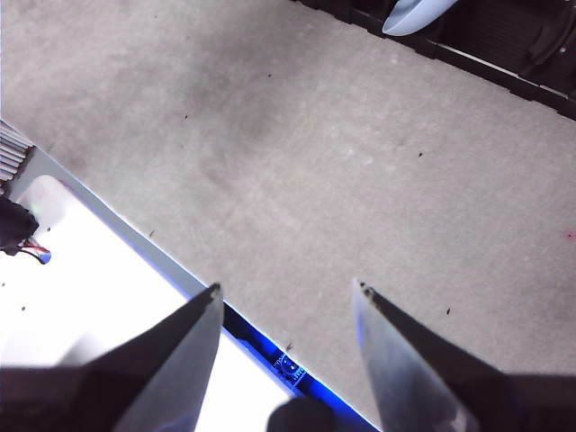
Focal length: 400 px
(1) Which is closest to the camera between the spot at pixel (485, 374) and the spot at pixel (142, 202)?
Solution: The spot at pixel (485, 374)
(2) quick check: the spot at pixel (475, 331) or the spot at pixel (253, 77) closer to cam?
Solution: The spot at pixel (475, 331)
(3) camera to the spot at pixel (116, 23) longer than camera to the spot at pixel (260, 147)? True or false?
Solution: True
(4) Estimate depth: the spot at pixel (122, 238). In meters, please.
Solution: 0.51 m
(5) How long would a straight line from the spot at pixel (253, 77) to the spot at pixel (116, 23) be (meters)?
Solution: 0.26 m
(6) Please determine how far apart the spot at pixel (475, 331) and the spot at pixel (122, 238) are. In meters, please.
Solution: 0.41 m
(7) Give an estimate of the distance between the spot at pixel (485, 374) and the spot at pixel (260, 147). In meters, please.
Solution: 0.44 m
